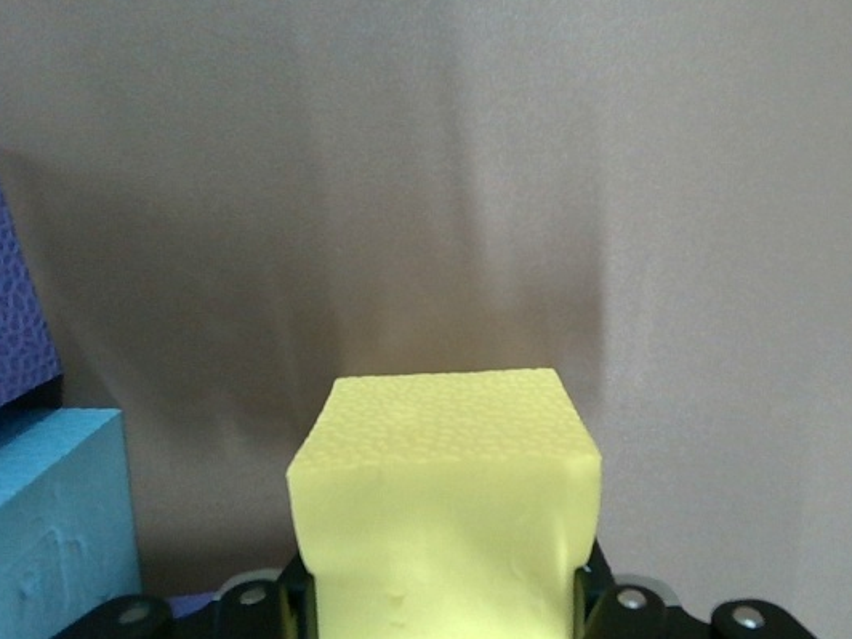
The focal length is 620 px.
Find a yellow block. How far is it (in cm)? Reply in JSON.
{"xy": [446, 490], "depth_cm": 12.1}
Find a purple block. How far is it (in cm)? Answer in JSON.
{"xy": [18, 361], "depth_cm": 14.8}
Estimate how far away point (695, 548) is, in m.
0.19
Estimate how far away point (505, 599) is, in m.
0.13
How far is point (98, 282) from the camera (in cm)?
15.9
